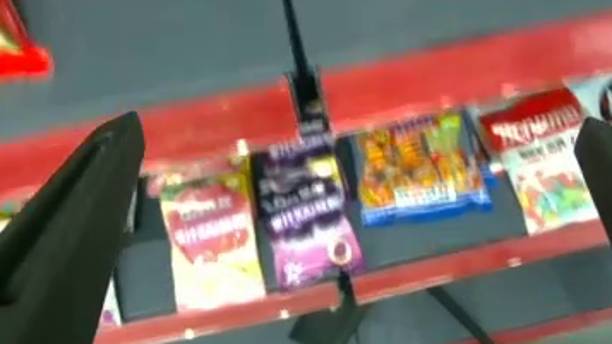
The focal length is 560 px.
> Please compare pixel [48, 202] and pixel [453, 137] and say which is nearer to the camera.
pixel [48, 202]
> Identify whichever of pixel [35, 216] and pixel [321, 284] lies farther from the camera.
pixel [321, 284]
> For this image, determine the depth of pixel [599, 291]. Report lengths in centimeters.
104
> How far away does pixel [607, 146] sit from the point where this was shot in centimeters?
11
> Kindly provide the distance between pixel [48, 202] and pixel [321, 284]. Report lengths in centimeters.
62
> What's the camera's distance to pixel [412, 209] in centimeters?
69
